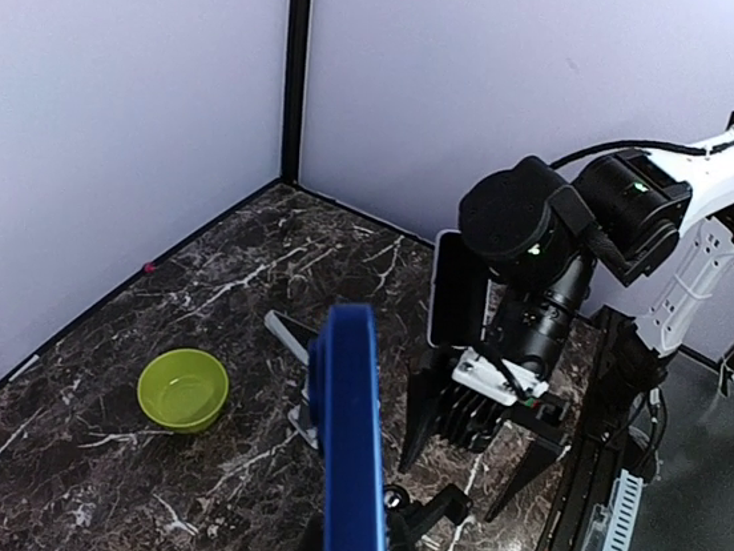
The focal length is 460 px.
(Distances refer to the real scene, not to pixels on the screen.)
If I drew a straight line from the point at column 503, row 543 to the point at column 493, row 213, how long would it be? Roughly 41.0 cm
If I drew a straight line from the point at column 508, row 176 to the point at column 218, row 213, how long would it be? Roughly 71.3 cm
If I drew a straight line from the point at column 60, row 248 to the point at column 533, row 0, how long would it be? Roughly 80.0 cm
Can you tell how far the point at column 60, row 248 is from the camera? Roughly 55.9 cm
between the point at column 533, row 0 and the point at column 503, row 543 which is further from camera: The point at column 533, row 0
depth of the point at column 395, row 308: Roughly 72.3 cm
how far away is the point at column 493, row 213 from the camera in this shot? Roughly 25.7 cm
